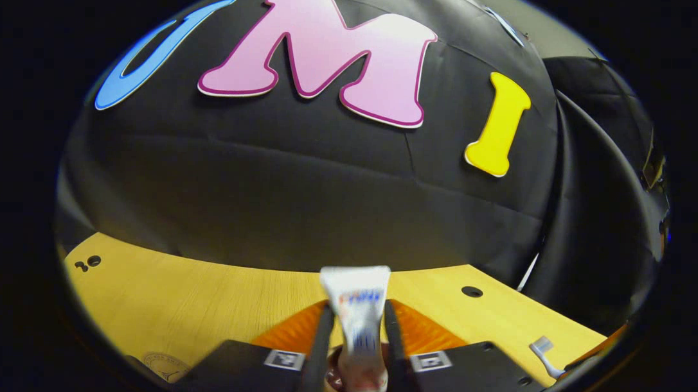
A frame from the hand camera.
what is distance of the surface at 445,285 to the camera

About 38 centimeters

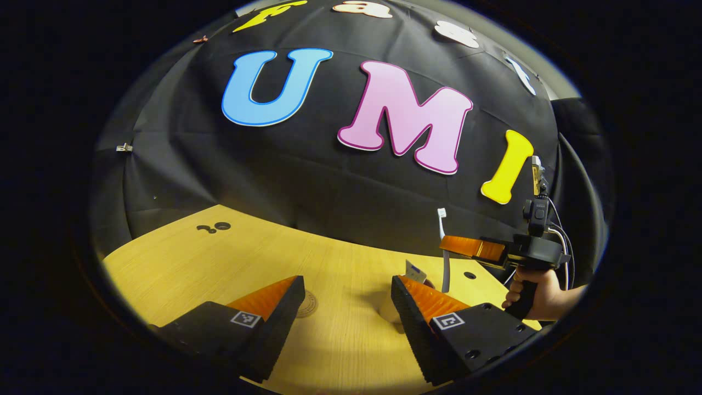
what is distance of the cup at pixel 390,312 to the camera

About 25 centimeters

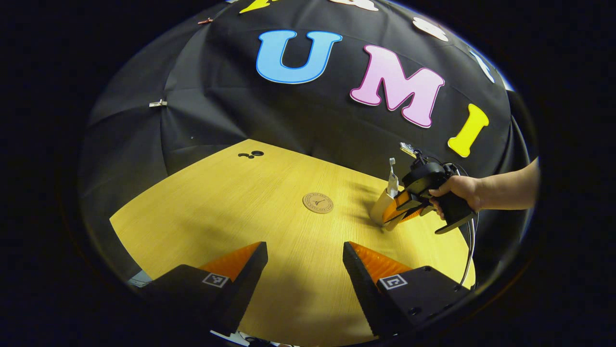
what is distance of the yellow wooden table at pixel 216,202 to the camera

About 33 centimeters

